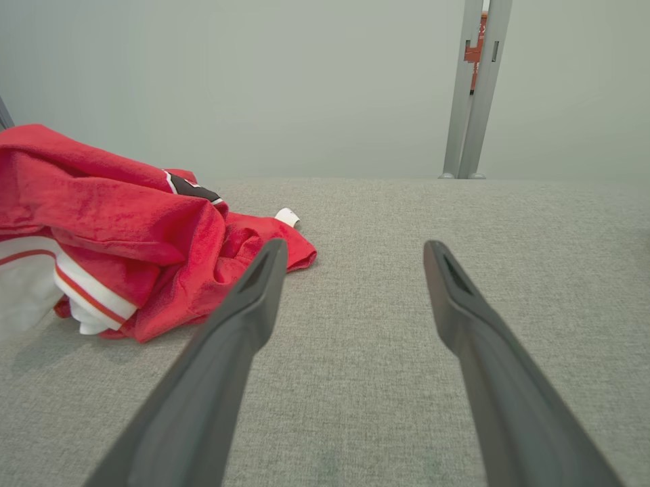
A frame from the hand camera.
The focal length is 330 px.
Question: Can you measure the jersey at (95, 222) to the grey post at (483, 99)? Reply in plain English.
Answer: roughly 675 millimeters

Question: How much more remote from the camera is the grey post at (483, 99) than the jersey at (95, 222)? Reply in plain English.
Answer: Close to 435 millimeters.

Question: depth from camera for the point at (426, 453)
Reply in plain English.
Answer: Looks like 161 millimeters.

